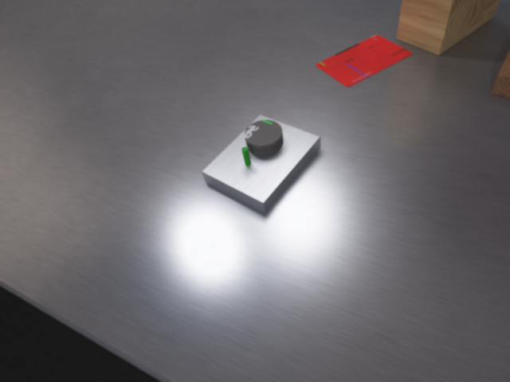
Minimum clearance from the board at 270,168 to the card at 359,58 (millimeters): 85 millimeters
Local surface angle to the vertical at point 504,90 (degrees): 0°
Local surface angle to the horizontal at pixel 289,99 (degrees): 0°
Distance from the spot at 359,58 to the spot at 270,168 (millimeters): 185 millimeters
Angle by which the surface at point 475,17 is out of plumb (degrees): 0°
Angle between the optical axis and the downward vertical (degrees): 40°
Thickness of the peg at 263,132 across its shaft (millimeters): 32 millimeters
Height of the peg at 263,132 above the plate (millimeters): 12 millimeters
